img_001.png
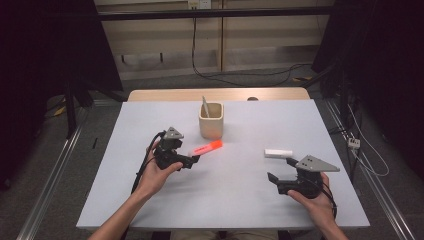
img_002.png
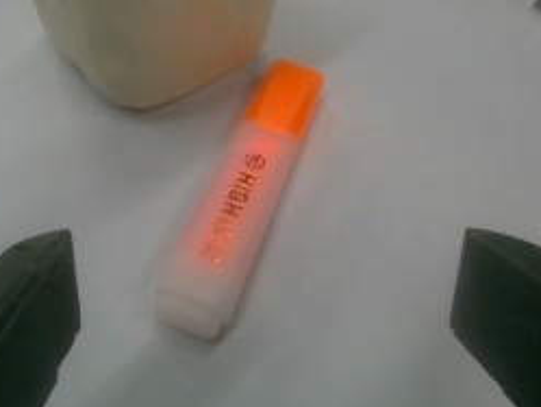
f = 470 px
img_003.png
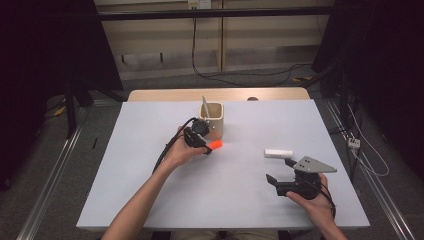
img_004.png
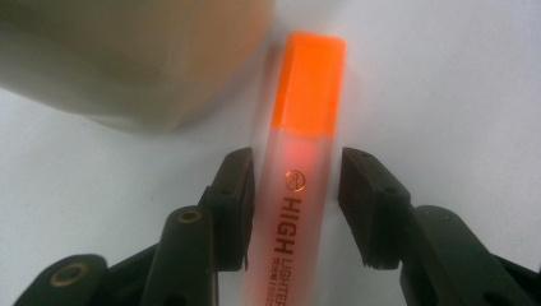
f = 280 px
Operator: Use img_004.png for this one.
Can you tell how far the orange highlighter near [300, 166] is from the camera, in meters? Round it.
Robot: Estimated at 0.10m.
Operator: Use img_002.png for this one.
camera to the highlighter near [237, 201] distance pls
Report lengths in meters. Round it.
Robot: 0.16m from the camera.
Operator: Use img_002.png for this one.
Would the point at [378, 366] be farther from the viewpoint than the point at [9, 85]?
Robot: no
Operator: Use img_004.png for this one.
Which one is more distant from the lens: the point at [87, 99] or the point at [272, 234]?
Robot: The point at [272, 234] is further.
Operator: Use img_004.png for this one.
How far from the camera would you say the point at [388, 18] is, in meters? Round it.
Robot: Looks like 0.12m.
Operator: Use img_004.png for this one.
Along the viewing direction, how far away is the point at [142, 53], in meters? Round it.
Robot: Approximately 0.06m.
